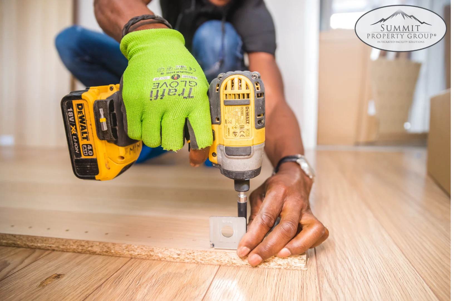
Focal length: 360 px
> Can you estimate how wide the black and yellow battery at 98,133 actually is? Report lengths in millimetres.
68 mm
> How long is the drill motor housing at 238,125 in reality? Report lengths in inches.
4.9 in
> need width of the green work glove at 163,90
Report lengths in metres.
0.094 m
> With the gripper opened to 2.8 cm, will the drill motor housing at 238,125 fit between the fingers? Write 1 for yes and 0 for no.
0
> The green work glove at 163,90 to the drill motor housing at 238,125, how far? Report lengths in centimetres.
8.4 cm
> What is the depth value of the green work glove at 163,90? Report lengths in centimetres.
37.1 cm
